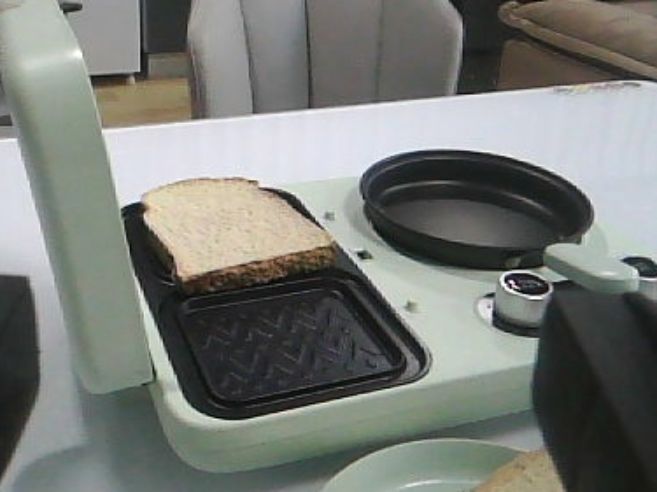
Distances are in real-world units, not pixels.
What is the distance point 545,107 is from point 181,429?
30.07 inches

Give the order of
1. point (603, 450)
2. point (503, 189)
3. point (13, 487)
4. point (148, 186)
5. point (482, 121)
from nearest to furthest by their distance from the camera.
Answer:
1. point (603, 450)
2. point (13, 487)
3. point (503, 189)
4. point (148, 186)
5. point (482, 121)

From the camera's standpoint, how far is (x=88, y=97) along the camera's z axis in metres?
0.305

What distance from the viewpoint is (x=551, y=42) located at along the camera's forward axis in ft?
6.275

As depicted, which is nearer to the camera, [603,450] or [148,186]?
[603,450]

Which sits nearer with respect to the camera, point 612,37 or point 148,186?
point 148,186

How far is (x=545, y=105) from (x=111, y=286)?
82.0 cm

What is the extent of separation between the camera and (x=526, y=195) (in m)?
0.678

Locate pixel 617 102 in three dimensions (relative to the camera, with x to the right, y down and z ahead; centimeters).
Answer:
(36.4, -18.2, 109.0)

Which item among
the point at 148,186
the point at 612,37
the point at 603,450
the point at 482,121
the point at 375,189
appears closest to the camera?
the point at 603,450

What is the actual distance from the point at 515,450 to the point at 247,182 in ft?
0.889

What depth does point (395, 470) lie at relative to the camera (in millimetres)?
467

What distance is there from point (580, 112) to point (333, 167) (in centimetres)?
36.6

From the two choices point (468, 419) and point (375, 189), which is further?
point (375, 189)

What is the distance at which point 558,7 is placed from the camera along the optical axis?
1.924m

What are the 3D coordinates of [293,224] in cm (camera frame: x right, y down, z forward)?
(-2.4, -1.4, 58.1)

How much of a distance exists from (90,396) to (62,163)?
244 mm

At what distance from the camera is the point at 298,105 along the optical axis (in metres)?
1.479

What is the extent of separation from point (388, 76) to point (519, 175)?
0.818m

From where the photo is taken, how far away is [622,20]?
179.8cm

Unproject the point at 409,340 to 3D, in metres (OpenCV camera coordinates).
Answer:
(0.045, 0.052, 0.495)

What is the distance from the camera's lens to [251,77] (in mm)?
1410

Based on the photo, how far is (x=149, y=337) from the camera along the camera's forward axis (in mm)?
477
